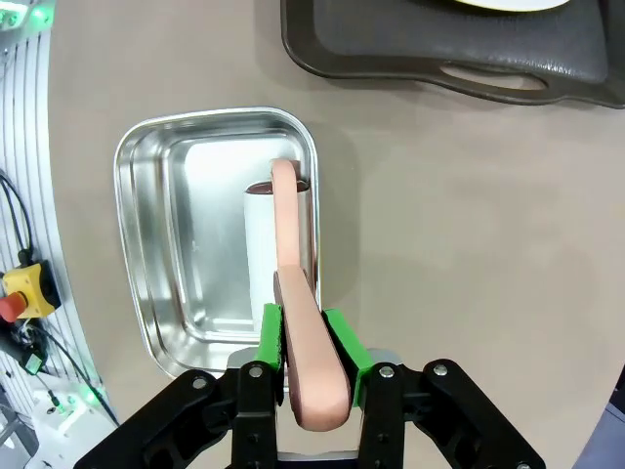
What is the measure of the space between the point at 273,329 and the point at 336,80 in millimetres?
177

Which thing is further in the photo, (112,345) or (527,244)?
(112,345)

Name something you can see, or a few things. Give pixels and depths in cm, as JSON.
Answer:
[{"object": "pan", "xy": [185, 244], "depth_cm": 26.4}]

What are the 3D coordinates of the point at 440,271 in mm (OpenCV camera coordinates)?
(98, 23, 260)

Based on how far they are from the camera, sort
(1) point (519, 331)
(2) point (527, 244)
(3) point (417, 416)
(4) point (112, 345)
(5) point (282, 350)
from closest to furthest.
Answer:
(3) point (417, 416)
(5) point (282, 350)
(2) point (527, 244)
(1) point (519, 331)
(4) point (112, 345)

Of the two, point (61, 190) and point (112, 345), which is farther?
point (112, 345)

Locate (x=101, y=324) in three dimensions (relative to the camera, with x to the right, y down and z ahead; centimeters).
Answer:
(-20.8, 8.1, 29.7)

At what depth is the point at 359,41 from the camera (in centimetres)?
21.5

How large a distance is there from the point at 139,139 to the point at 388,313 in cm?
22.0

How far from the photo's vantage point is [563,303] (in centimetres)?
26.1

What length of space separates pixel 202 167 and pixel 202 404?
7.59 inches

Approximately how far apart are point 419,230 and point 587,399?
30.7 centimetres

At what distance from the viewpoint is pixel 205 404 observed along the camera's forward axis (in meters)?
0.091

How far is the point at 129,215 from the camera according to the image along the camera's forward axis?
20.9cm

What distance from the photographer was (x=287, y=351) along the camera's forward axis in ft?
0.412

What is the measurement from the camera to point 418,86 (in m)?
0.225

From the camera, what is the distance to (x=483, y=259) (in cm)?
25.5

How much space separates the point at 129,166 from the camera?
203 mm
